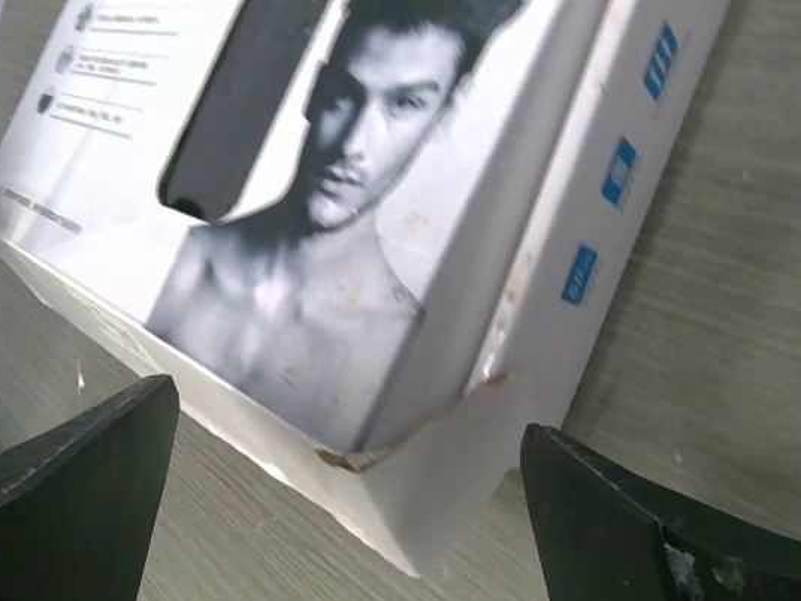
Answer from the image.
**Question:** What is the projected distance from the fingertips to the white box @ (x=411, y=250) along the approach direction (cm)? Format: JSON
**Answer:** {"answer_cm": 2.3}

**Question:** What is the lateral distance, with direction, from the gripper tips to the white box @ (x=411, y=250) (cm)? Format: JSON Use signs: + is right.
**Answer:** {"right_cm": 1.6}

